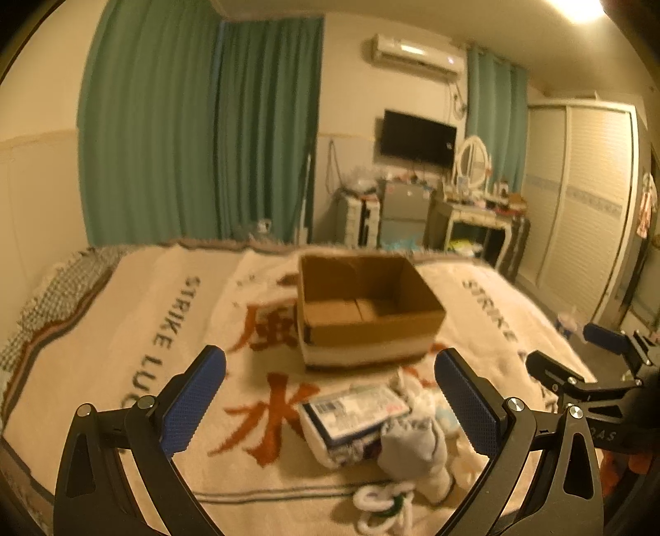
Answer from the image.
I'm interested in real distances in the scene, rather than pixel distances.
**Question:** I'd like to know the distance between the spot at pixel (334, 163) and the spot at pixel (275, 378). Tell me briefly.
**Answer:** 2.06 m or so.

**Question:** Depth estimate for the spot at pixel (479, 353), please. Tell me briefly.
**Answer:** 0.41 m.

**Question:** Estimate depth: the spot at pixel (387, 120). Answer in a sentence.
**Answer:** The depth is 1.83 m.

**Question:** Tell me if the spot at pixel (284, 165) is beyond 1 m from the camera.
**Answer:** Yes

**Question:** Find the depth of the spot at pixel (314, 234). Answer in a sentence.
**Answer:** It's 2.33 m away.

**Question:** Which has the larger distance to the camera, the spot at pixel (275, 378) or the spot at pixel (443, 167)? Answer in a sentence.
**Answer:** The spot at pixel (443, 167) is the more distant one.

**Question:** Distance from the spot at pixel (314, 234) to the spot at pixel (387, 120)? Tell me briefly.
**Answer:** About 1.24 m.

**Question:** Check: the spot at pixel (334, 163) nearer than 4 m to camera?
**Answer:** Yes

